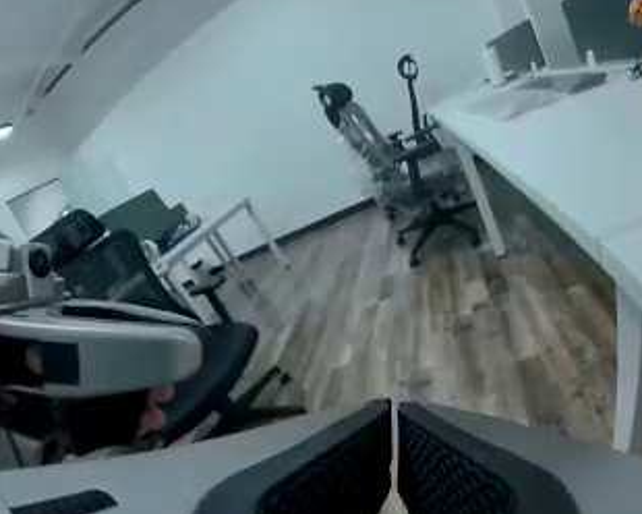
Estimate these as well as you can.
Q: Depth reading at the point at (460, 117) in m?
A: 0.93 metres
Q: Depth reading at the point at (270, 326) in m?
A: 2.14 metres
Q: Depth reading at the point at (512, 42) in m?
A: 1.22 metres
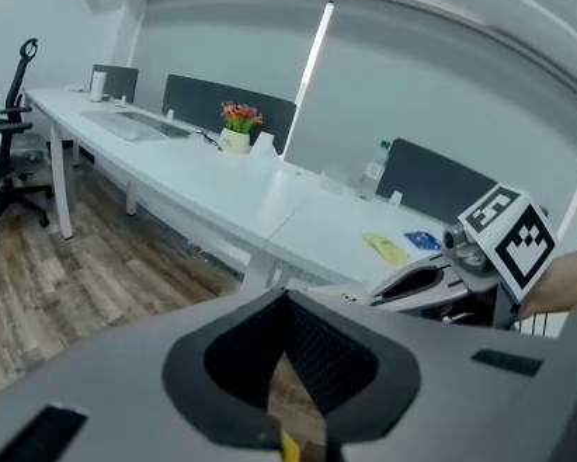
Q: Depth reading at the point at (198, 45) in m?
A: 1.04 metres
Q: Depth reading at the point at (237, 216) in m?
A: 0.37 metres
Q: Depth reading at the point at (308, 209) in m?
A: 0.50 metres
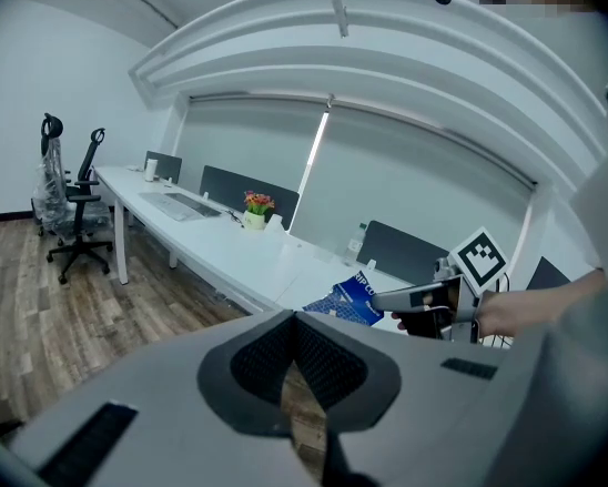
Q: Depth reading at the point at (201, 327) in m?
A: 0.96 metres
Q: Depth reading at the point at (188, 181) in m?
A: 1.54 metres
Q: Depth reading at the point at (334, 265) in m?
A: 0.76 metres
